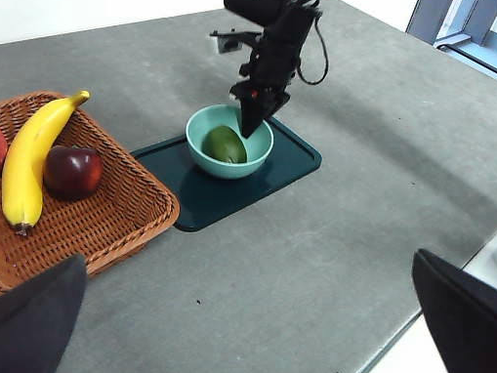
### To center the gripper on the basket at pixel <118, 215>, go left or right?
Left

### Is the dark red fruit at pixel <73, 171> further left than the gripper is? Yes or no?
Yes

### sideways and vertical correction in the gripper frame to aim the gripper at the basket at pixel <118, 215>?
Left: 16.1 centimeters / down: 18.1 centimeters

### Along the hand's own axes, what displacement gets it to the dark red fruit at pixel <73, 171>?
Left: 20.2 centimeters / down: 11.9 centimeters / forward: 36.0 centimeters

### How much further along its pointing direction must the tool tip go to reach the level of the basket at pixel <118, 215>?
37.1 centimeters

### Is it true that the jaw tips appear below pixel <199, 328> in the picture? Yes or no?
No

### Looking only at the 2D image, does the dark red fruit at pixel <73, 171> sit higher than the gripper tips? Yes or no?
Yes

